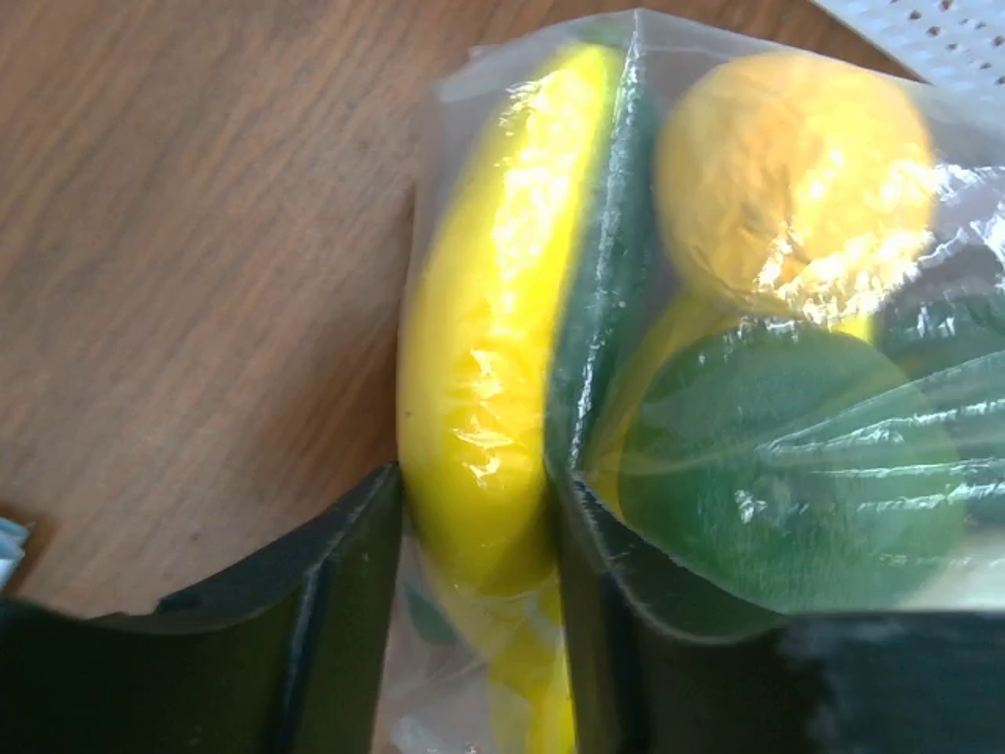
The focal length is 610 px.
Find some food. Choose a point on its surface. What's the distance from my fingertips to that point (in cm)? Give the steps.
Where the fingertips would meet: at (478, 483), depth: about 14.8 cm
Food: at (796, 164), depth: about 14.2 cm
Ahead = object depth - fingertip depth = 14.2 - 14.8 = -0.6 cm
Right of the fingertips: about 7.5 cm
Down from the fingertips: about -7.5 cm
Straight-line distance = sqrt(ahead^2 + right^2 + down^2) = sqrt((-0.6)^2 + 7.5^2 + (-7.5)^2) = 10.6 cm
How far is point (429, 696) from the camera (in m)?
0.200
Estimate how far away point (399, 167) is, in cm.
18.7
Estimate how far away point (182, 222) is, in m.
0.173
